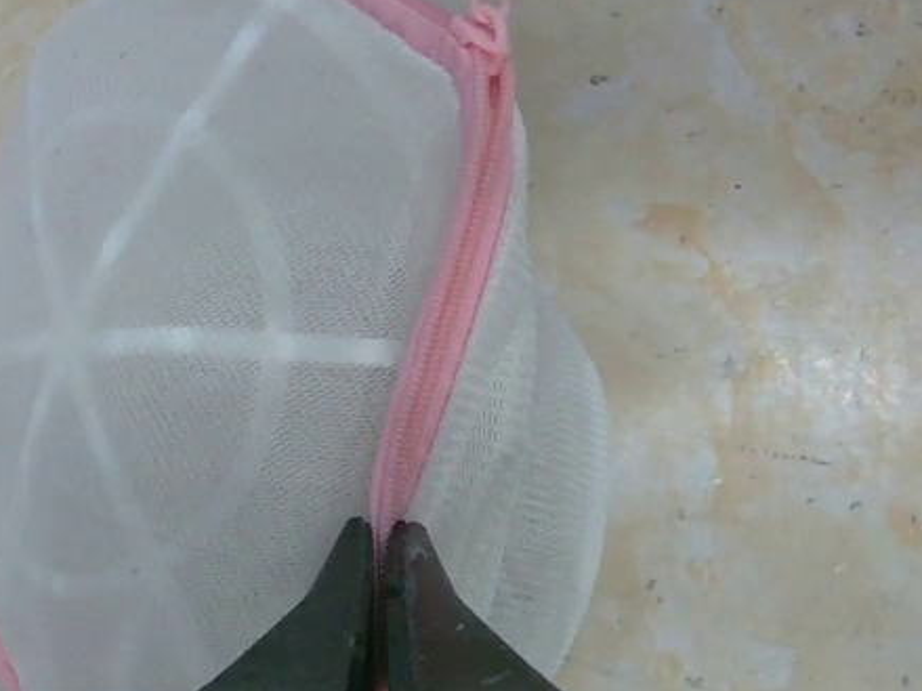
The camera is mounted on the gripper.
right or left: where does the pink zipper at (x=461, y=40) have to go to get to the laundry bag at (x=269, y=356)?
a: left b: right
a
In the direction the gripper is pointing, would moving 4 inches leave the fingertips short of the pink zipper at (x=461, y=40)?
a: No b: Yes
a
